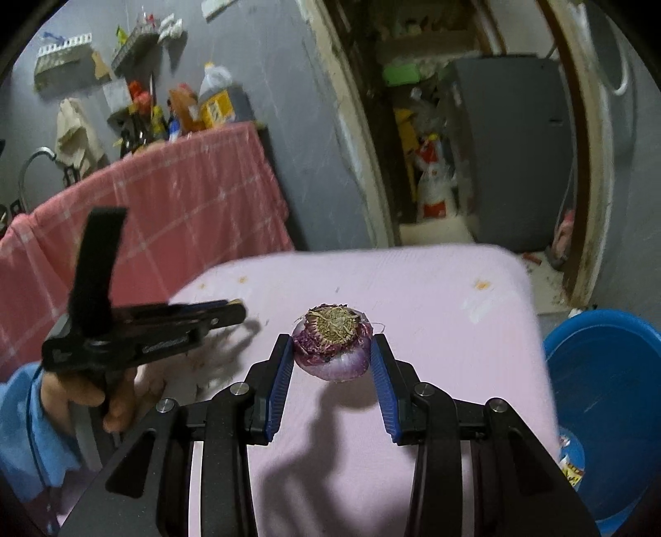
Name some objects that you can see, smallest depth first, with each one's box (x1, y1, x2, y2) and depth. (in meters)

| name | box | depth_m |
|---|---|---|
| orange plastic bag | [169, 85, 206, 133] | 0.490 |
| plastic jug | [199, 63, 254, 128] | 0.512 |
| red white plastic bag | [416, 135, 457, 221] | 1.385 |

